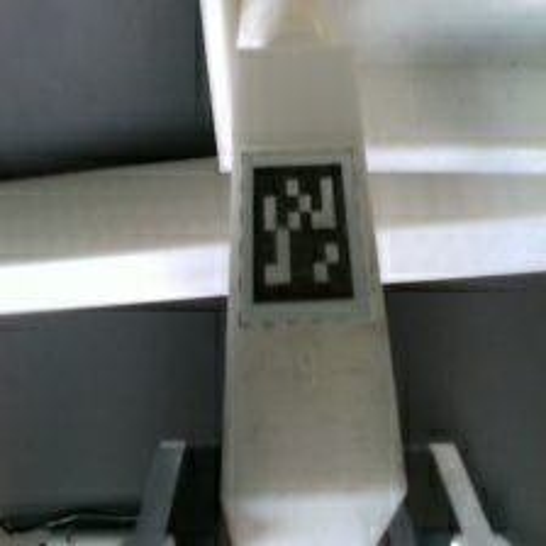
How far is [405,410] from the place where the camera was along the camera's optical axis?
28.2 cm

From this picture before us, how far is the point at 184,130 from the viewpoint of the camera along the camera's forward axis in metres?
0.169

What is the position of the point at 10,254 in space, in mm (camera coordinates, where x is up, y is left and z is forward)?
(3, 117, 169)

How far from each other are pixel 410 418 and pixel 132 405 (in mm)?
210

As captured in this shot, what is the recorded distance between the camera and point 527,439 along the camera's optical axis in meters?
0.298

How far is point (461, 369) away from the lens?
254mm

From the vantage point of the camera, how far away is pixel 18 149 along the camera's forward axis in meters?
0.178

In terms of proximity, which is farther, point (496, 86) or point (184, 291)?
point (184, 291)

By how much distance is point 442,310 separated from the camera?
22.5 cm

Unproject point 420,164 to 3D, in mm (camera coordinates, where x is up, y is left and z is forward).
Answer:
(22, -54, 145)

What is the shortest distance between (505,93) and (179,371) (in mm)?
211

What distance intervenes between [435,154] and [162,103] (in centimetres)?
11.0

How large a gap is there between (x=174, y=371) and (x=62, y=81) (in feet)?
0.452

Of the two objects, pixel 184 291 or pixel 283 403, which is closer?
pixel 283 403

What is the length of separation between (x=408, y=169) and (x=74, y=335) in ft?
0.701

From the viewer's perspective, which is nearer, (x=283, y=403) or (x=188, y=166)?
(x=283, y=403)

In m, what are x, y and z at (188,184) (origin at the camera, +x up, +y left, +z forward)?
(0.021, 0.039, 0.171)

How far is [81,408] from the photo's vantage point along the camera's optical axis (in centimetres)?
29.9

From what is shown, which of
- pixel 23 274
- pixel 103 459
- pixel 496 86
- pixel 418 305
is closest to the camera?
pixel 496 86

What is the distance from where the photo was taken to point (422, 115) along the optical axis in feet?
0.475

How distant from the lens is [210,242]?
0.520 feet

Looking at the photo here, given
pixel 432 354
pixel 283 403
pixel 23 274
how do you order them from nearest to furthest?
pixel 283 403
pixel 23 274
pixel 432 354

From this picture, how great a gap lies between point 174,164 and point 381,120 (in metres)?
0.092
